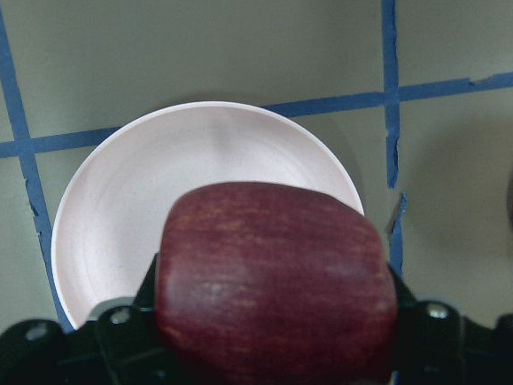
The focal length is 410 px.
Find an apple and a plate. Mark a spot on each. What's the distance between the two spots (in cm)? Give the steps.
Apple: pixel (275, 289), depth ≈ 10.7 cm
Plate: pixel (179, 149), depth ≈ 26.6 cm
Offset across the image ≈ 6.4 cm
Depth offset = 26.6 − 10.7 = 15.9 cm
Total distance = √(offset across the image² + depth offset²) = √(6.4² + 15.9²) = 17.1 cm
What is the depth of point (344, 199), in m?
0.266
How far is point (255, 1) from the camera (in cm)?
25.6
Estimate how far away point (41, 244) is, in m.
0.280
